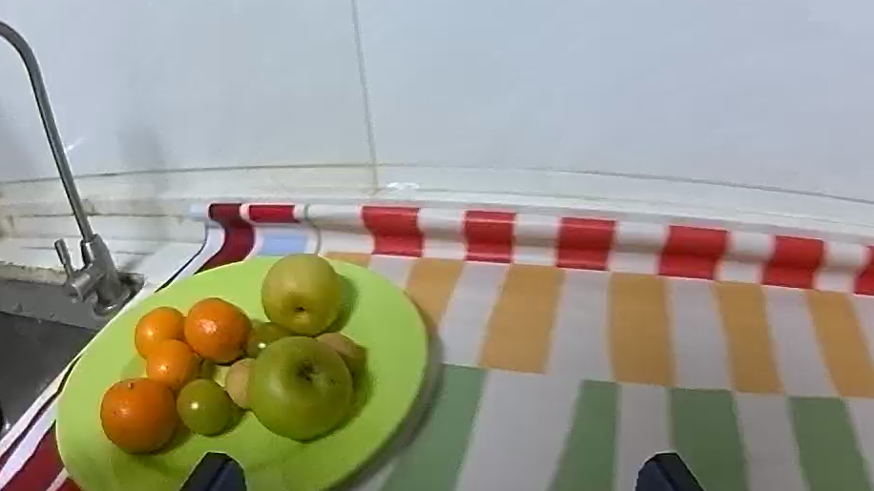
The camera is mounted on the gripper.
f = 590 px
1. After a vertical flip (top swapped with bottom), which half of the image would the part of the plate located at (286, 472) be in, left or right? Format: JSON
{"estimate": "left"}
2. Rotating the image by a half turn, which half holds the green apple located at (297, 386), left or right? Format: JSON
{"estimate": "right"}
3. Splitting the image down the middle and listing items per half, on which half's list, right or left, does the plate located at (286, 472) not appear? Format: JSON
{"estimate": "right"}
